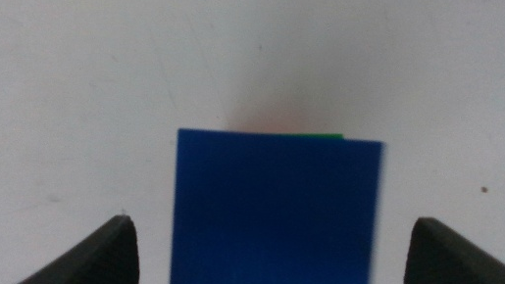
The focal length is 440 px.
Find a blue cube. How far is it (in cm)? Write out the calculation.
Position in the image: (274, 219)
Opposite edges: (174, 220), (373, 231)
Size in the image = sqrt((373 - 174)^2 + (231 - 220)^2) = 199 px
True size ≈ 7.3 cm
Depth = focal length * true size / size in the image = 440 * 7.3 / 199 = 16.1 cm
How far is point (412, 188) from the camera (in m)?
0.269
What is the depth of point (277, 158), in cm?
15.8
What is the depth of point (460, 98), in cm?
27.0
